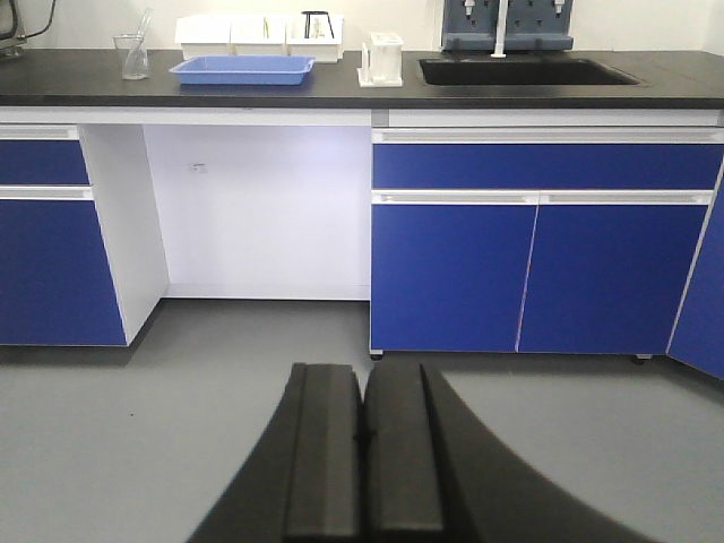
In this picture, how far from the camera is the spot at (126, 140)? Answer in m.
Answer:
about 1.52 metres
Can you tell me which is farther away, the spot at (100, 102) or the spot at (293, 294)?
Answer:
the spot at (293, 294)
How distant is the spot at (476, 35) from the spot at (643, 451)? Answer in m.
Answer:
about 1.27 metres
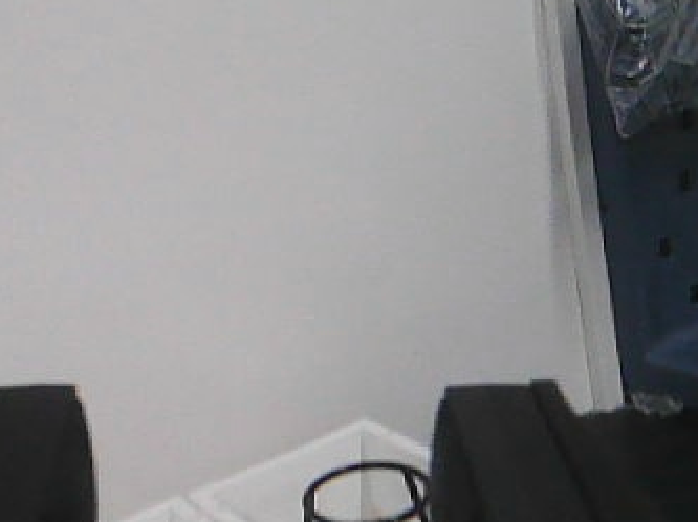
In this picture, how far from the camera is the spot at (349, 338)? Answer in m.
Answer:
about 0.89 metres
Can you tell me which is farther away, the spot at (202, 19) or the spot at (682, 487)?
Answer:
the spot at (682, 487)
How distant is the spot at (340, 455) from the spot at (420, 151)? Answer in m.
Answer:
about 0.28 metres
